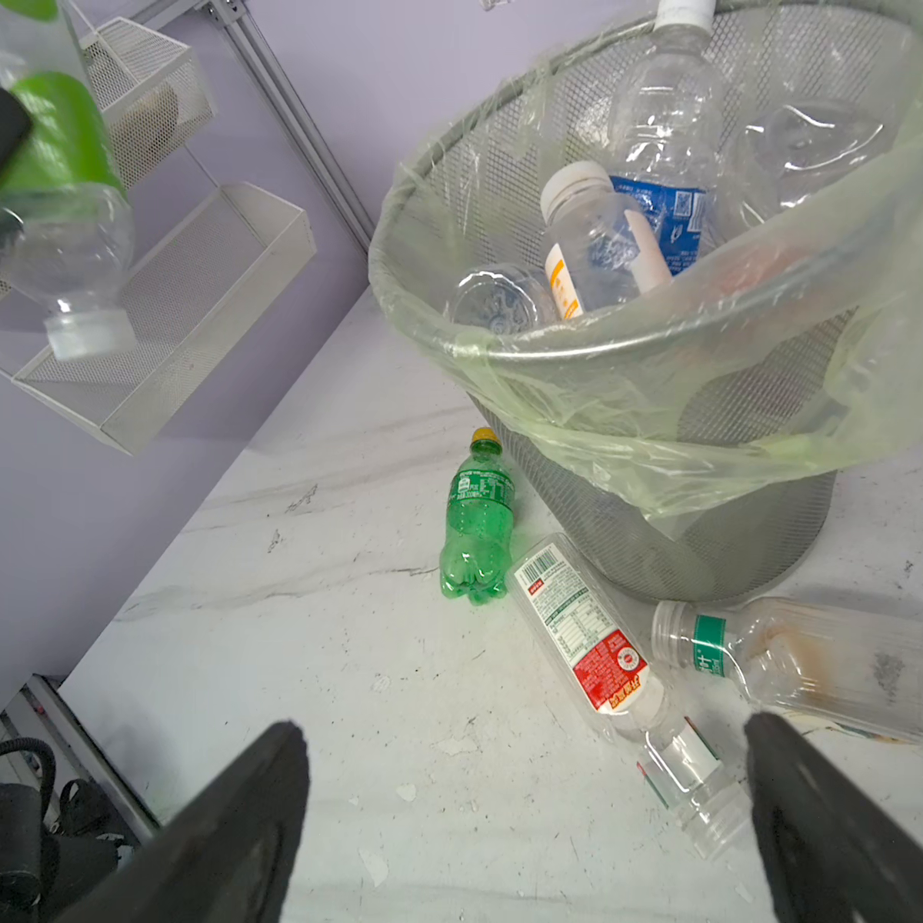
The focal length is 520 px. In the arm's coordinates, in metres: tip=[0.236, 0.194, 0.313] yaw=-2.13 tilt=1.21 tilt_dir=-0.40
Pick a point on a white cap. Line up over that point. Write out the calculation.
White cap: at (581, 174)
Going straight down, the gripper lands at: (705, 865)
Offset right in the picture ≈ 0.028 m (measured in the arm's xy plane; from this camera angle, the point appears left of the landing spot)
Offset up in the picture ≈ 0.256 m
Picture right, in the arm's axes = (cos(yaw), sin(yaw)) = (cos(-2.13), sin(-2.13)) = (-0.531, -0.848)
Picture up, in the arm's axes = (-sin(yaw), cos(yaw)) = (0.848, -0.531)
Move = offset right × picture right + offset up × picture up = 0.028 × (-0.531, -0.848) + 0.256 × (0.848, -0.531) = (0.202, -0.160) m
Goal = tip + move = (0.236, 0.194) + (0.202, -0.160) = (0.438, 0.034) m
Length of the move = √(0.202² + (-0.160)²) = 0.258 m
Lined up before the move (within 0.02 m)? 0.258 ≥ 0.02, so no
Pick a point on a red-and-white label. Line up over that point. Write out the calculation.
Red-and-white label: at (607, 664)
Going straight down, the gripper lands at: (705, 865)
Offset right in the picture ≈ -0.032 m
Offset up in the picture ≈ 0.092 m
Picture right, in the arm's axes = (cos(yaw), sin(yaw)) = (cos(-2.13), sin(-2.13)) = (-0.531, -0.848)
Picture up, in the arm's axes = (-sin(yaw), cos(yaw)) = (0.848, -0.531)
Move = offset right × picture right + offset up × picture up = -0.032 × (-0.531, -0.848) + 0.092 × (0.848, -0.531) = (0.095, -0.022) m
Goal = tip + move = (0.236, 0.194) + (0.095, -0.022) = (0.331, 0.172) m
Length of the move = √(0.095² + (-0.022)²) = 0.098 m
Lined up before the move (within 0.02 m)? 0.098 ≥ 0.02, so no
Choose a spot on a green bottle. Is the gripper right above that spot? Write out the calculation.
Green bottle: at (478, 508)
Going straight down, the gripper lands at: (705, 865)
Offset right in the picture ≈ -0.129 m
Offset up in the picture ≈ 0.231 m
Picture right, in the arm's axes = (cos(yaw), sin(yaw)) = (cos(-2.13), sin(-2.13)) = (-0.531, -0.848)
Picture up, in the arm's axes = (-sin(yaw), cos(yaw)) = (0.848, -0.531)
Move = offset right × picture right + offset up × picture up = -0.129 × (-0.531, -0.848) + 0.231 × (0.848, -0.531) = (0.264, -0.013) m
Goal = tip + move = (0.236, 0.194) + (0.264, -0.013) = (0.500, 0.181) m
Length of the move = √(0.264² + (-0.013)²) = 0.264 m
Lined up (within 0.02 m)? 0.264 ≥ 0.02, so no
